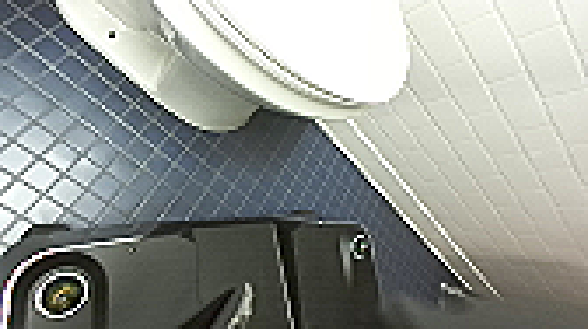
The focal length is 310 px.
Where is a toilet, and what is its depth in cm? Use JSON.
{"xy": [225, 57], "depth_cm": 41.7}
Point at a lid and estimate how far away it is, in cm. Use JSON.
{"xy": [327, 43], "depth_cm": 47.4}
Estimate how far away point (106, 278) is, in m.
0.431
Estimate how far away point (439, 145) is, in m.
0.945
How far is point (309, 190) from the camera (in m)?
1.025
